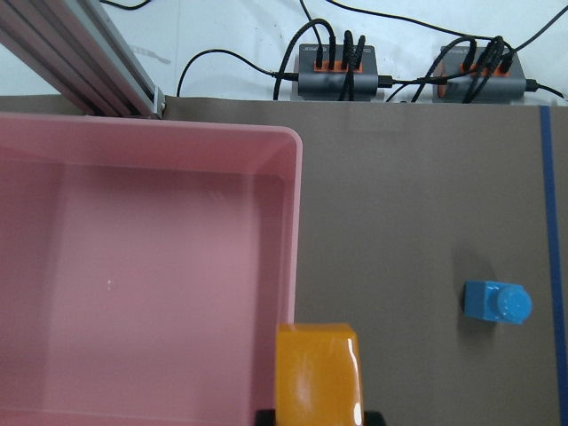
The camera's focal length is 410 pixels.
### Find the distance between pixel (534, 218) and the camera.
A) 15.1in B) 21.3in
A) 15.1in

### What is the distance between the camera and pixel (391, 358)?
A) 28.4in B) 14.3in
B) 14.3in

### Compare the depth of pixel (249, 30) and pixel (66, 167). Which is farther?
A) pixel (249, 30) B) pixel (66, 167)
A) pixel (249, 30)

